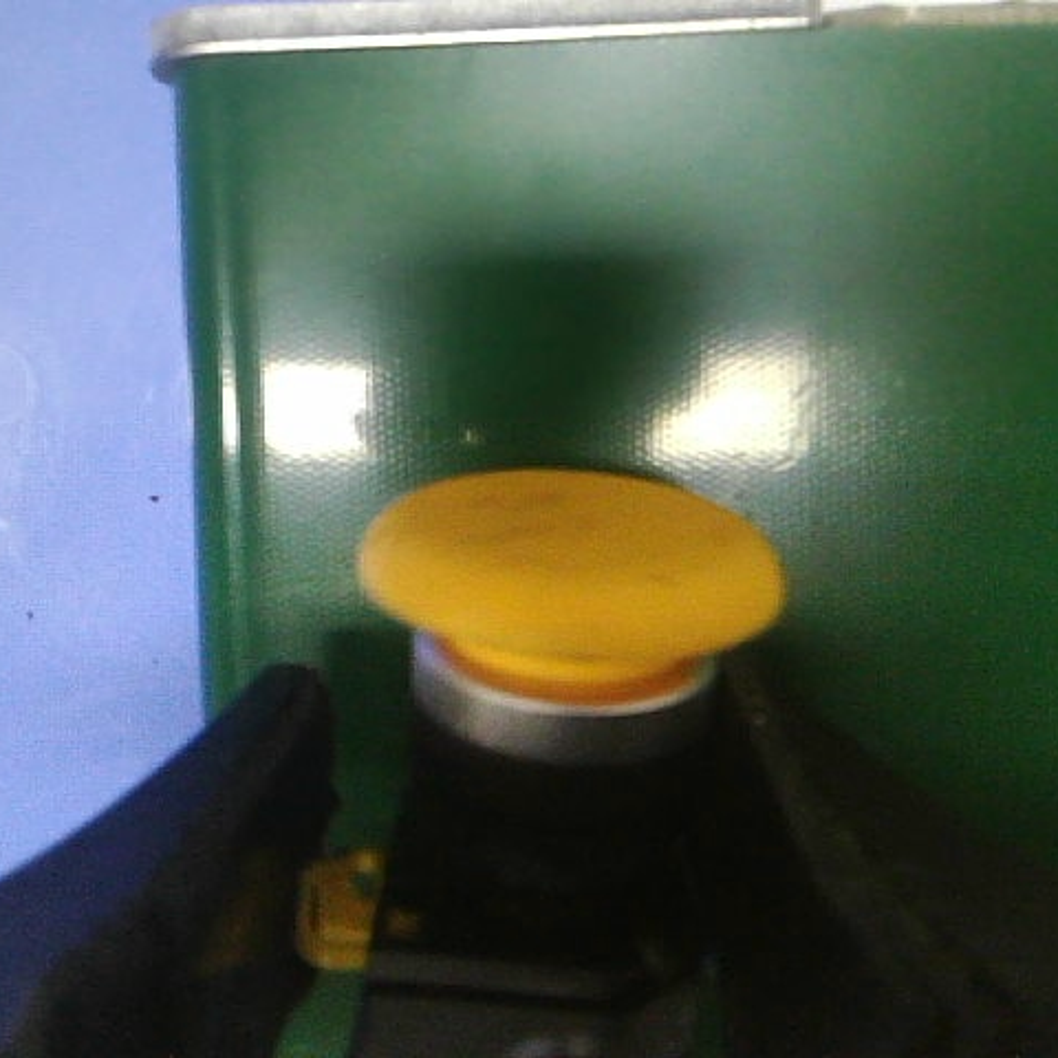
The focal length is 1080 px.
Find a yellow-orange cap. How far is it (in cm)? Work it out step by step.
Location: (571, 585)
Edges: (364, 586), (783, 586)
Size in pixels = 783 − 364 = 419 px
Real size ≈ 4.5 cm
Distance from the camera = focal length × real size / size in pixels = 1080 × 4.5 / 419 = 11.6 cm
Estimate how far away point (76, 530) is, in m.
0.204
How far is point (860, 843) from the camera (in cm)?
8.2
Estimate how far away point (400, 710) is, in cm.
13.7
